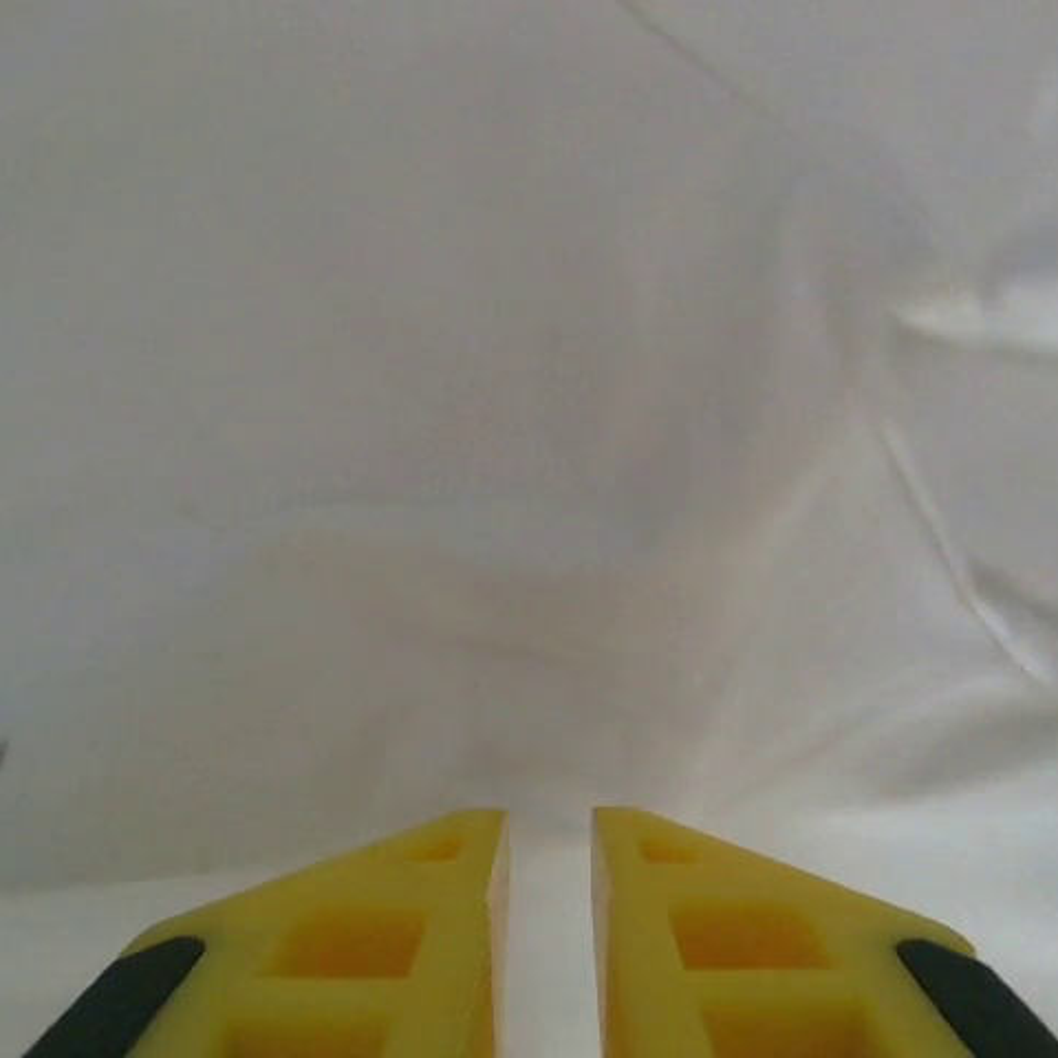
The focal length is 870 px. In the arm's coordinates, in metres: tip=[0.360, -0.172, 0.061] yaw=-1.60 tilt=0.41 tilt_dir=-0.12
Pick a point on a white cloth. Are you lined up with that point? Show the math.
White cloth: pixel (378, 417)
Going straight down, the gripper lands at: (539, 745)
Gap right in the picture: about -0.023 m
Gap up in the picture: about 0.050 m
Picture right, in the arm's axes = (cos(yaw), sin(yaw)) = (cos(-1.60), sin(-1.60)) = (-0.029, -1.000)
Picture up, in the arm's axes = (-sin(yaw), cos(yaw)) = (1.000, -0.029)
Move = gap right * picture right + gap up * picture up = -0.023 * (-0.029, -1.000) + 0.050 * (1.000, -0.029) = (0.051, 0.022) m
Target = tip + move = (0.360, -0.172) + (0.051, 0.022) = (0.411, -0.150) m
Length of the move = sqrt(0.051^2 + 0.022^2) = 0.056 m
Lined up (within 0.02 m)? 0.056 >= 0.02, so no
